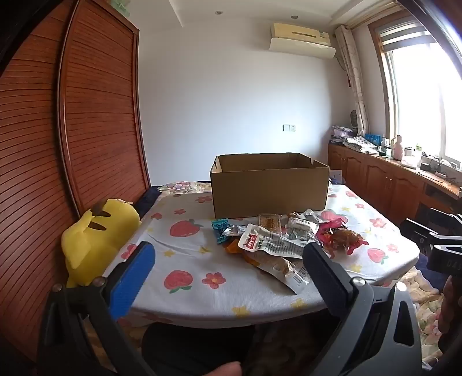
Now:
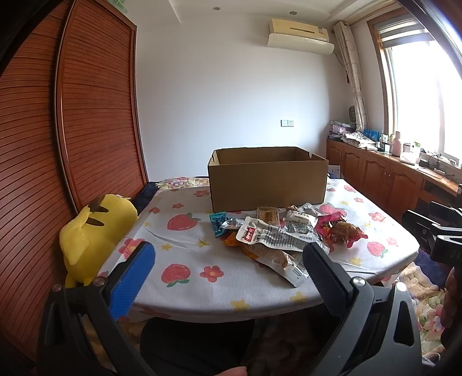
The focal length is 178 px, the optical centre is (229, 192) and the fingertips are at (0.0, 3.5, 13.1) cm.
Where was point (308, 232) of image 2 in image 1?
[309, 239]
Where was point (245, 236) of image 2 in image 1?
[247, 244]
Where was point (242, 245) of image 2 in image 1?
[243, 253]
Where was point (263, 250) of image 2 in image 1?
[265, 257]
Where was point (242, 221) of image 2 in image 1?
[244, 228]
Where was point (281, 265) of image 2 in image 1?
[282, 272]
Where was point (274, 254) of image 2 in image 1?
[276, 262]
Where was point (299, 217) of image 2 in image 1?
[300, 224]
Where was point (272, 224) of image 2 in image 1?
[273, 232]
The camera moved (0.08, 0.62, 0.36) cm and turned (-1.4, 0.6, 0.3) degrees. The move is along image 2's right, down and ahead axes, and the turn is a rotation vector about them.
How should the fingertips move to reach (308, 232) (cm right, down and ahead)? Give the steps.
In image 1: (309, 239)
Lens distortion: too large to triangulate
Depth by eye ≈ 31.7 cm
Right of the camera ≈ 15.3 cm
Down from the camera ≈ 7.8 cm
Offset = (right, down, depth) - fingertips = (15.3, 7.8, 31.7) - (0.0, 3.5, 13.1) = (15.3, 4.3, 18.6) cm
Would the fingertips close on that exact spot? no
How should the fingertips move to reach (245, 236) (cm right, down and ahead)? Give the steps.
In image 1: (247, 244)
Lens distortion: small
Without the rotation = (247, 244) rotated by (1.4, -0.6, -0.3) degrees = (245, 239)
Shift in y = 239 - 236 = 3 px, too small to triangulate
Depth by eye ≈ 29.3 cm
Right of the camera ≈ 2.7 cm
Down from the camera ≈ 7.5 cm
Offset = (right, down, depth) - fingertips = (2.7, 7.5, 29.3) - (0.0, 3.5, 13.1) = (2.7, 4.0, 16.2) cm
Would the fingertips close on that exact spot? no
